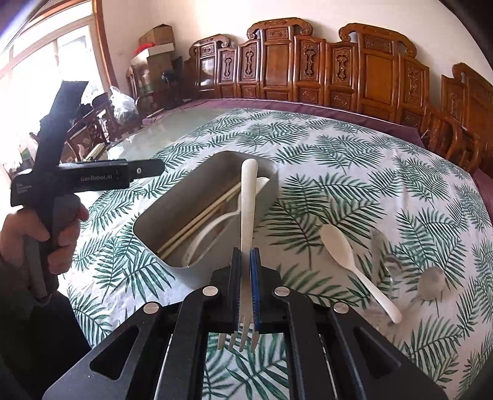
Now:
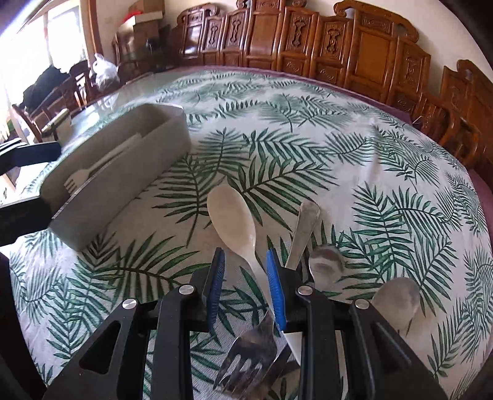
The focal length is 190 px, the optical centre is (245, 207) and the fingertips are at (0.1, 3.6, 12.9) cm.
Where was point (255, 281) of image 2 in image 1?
[358, 282]
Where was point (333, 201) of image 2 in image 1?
[386, 226]
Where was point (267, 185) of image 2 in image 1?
[346, 220]
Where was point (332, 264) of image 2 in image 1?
[394, 264]
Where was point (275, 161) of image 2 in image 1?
[345, 202]
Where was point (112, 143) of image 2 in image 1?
[196, 189]
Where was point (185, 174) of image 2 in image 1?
[285, 216]
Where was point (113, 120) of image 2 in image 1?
[194, 168]
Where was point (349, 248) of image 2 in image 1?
[400, 254]
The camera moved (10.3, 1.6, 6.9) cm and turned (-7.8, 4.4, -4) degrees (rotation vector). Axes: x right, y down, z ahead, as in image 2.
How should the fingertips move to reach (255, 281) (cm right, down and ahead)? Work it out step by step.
Match in image 1: (358, 282)
Lens distortion: too large to triangulate
Depth by eye ~ 13.0 cm
Right of the camera ~ 0.7 cm
Down from the camera ~ 5.3 cm
Offset = (right, down, depth) - fingertips = (0.7, 5.3, 13.0) - (0.1, 3.6, 12.9) = (0.6, 1.7, 0.1) cm
Between the fingers? maybe
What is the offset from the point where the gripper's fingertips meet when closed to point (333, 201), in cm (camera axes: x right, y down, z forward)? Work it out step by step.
Match in image 1: (386, 226)
Lens distortion: too large to triangulate
Depth by eye ~ 17.4 cm
Right of the camera ~ 8.7 cm
Down from the camera ~ -0.7 cm
Offset = (right, down, depth) - fingertips = (8.7, -0.7, 17.4) - (0.1, 3.6, 12.9) = (8.6, -4.3, 4.5) cm
Between the fingers? no
